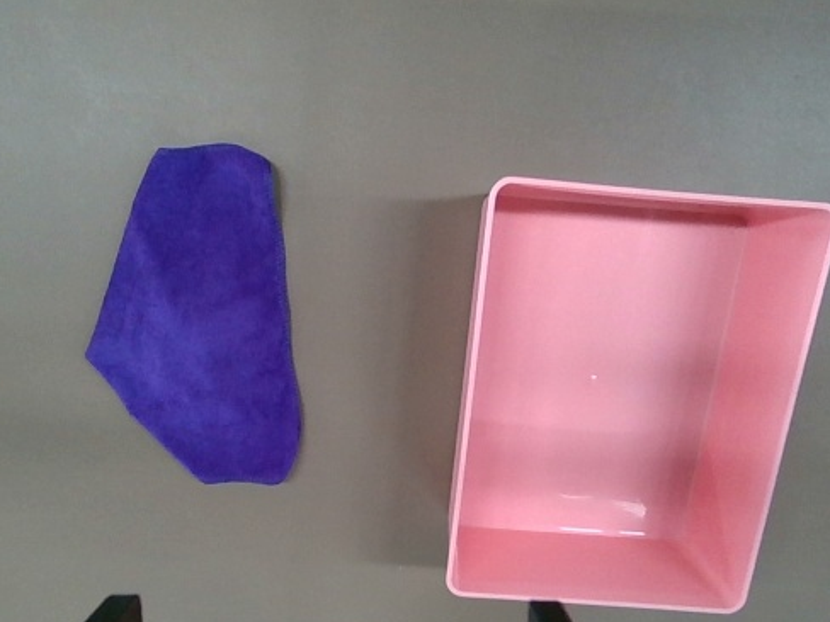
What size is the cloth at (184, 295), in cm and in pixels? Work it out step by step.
Physical span ~ 29.1 cm
Endpoints: (169, 149), (204, 482)
Span in pixels = sqrt((204 - 169)**2 + (482 - 149)**2) = 335 px
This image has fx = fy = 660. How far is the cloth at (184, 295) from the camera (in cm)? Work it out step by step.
Distance = focal length * physical span / span in pixels = 660 * 29.1 / 335 = 57.3 cm
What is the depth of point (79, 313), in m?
0.57
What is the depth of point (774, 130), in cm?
51.9
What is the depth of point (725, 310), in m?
0.55
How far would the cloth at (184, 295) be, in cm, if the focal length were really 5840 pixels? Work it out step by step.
Distance = focal length * physical span / span in pixels = 5840 * 29.1 / 335 = 507.3 cm
